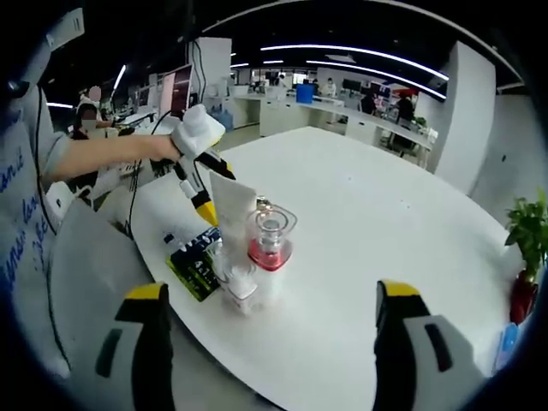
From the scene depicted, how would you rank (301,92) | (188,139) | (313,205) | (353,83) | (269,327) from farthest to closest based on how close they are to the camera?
(353,83) → (301,92) → (313,205) → (188,139) → (269,327)

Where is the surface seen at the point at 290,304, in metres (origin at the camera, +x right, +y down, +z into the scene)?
(0.027, 0.150, 0.239)

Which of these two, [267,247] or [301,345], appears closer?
[267,247]

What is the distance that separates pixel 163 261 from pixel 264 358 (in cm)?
24.2

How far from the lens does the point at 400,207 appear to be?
445 millimetres

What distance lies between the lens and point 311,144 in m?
0.810

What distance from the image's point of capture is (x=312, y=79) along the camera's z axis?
14.865 ft

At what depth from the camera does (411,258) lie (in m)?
0.298

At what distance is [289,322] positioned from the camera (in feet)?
0.707

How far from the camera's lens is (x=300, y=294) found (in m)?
0.253

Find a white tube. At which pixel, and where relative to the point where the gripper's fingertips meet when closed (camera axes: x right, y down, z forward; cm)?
(233, 210), offset (-4.9, -5.0, 4.0)

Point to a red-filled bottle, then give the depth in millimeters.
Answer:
[270,240], 154 millimeters

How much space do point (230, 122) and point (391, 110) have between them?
11.424 ft

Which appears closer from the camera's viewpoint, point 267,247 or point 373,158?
point 267,247

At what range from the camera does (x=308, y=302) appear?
241mm

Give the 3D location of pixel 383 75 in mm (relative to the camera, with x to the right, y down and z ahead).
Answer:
(3260, -3802, 3525)

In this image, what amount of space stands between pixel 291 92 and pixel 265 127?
1184 millimetres

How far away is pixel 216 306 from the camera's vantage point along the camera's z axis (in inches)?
8.94

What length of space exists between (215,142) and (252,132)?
3371mm
